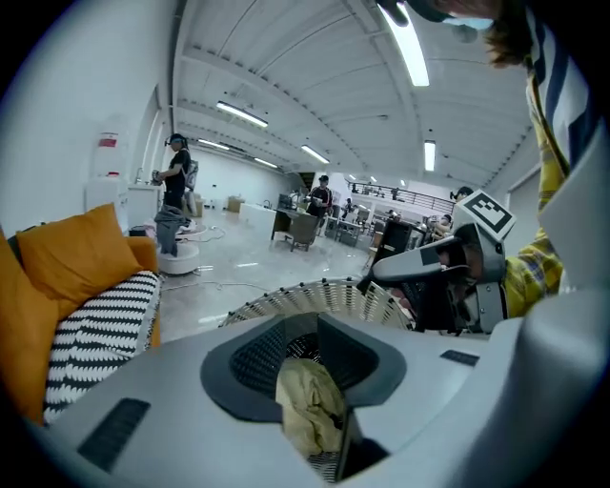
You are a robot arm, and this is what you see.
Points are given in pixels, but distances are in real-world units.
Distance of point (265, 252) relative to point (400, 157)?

3.94 m

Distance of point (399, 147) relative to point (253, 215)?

4.10 m

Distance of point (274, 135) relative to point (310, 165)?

1.77 m

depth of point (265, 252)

2.30 m

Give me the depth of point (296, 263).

2.17 m

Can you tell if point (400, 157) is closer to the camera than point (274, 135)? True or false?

true

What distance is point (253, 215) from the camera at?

3.89 m

